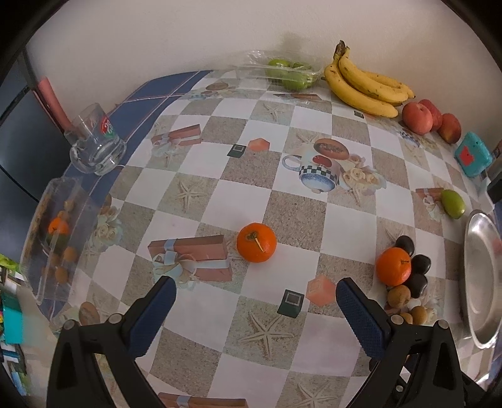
the lone orange located at (256, 246) broader than 2 cm
Return a boolean.
True
